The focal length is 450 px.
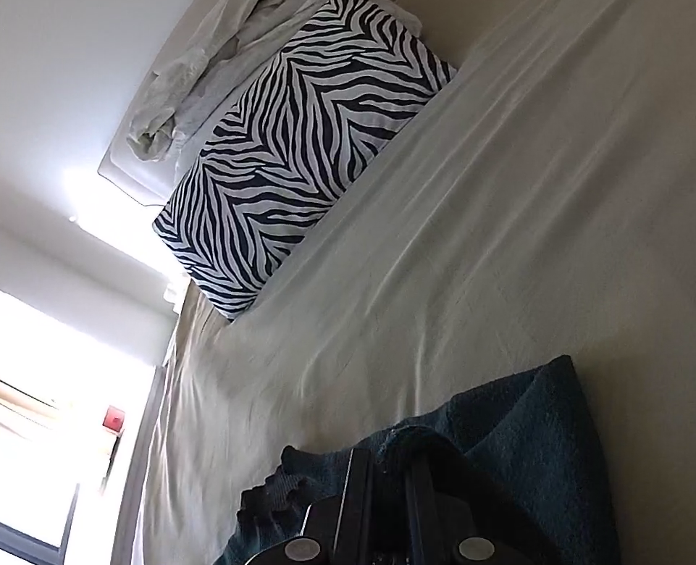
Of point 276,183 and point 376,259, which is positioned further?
point 276,183

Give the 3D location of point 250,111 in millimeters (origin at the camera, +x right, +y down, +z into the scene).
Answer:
(-164, -289, 699)

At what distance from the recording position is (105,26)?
4.906 ft

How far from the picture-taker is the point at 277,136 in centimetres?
67.8

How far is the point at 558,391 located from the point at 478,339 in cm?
7.7

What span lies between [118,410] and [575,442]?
271.5cm

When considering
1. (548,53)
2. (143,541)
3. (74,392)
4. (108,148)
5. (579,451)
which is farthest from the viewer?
(74,392)

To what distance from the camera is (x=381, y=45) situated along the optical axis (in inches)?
23.19

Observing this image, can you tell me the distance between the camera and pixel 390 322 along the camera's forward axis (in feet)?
1.133

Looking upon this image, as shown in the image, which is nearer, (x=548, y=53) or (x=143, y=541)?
(x=548, y=53)

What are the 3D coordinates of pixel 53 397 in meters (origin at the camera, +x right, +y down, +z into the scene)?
(-1.876, 0.643, 2.294)

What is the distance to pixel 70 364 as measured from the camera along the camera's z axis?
7.039ft

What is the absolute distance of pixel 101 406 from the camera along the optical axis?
234.6 cm

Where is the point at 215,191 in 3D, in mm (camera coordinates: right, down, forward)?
(-232, -163, 749)

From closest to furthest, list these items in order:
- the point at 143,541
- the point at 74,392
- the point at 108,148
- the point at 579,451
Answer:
the point at 579,451
the point at 143,541
the point at 108,148
the point at 74,392

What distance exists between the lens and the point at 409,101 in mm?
578

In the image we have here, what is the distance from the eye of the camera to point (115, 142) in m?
1.735

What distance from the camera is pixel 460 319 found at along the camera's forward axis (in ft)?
0.911

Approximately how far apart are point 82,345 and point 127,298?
1.231ft

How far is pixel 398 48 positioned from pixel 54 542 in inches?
116.05

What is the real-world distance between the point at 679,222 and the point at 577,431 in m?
0.114

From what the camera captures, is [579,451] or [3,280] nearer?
[579,451]

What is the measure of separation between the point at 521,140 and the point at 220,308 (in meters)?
0.661
